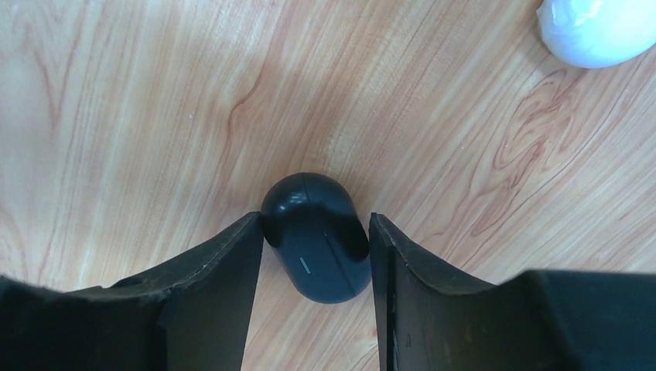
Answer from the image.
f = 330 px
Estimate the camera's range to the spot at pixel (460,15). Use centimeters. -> 11.9 centimeters
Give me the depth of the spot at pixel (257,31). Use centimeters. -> 11.7 centimeters
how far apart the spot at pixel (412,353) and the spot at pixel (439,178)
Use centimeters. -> 9.9 centimeters
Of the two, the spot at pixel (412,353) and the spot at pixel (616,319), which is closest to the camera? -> The spot at pixel (616,319)
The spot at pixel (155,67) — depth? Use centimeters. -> 12.1 centimeters
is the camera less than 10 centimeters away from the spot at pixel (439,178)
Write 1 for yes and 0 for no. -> 0
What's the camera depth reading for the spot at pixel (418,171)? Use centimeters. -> 14.8 centimeters
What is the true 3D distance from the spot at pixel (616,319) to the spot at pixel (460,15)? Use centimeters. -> 11.7 centimeters
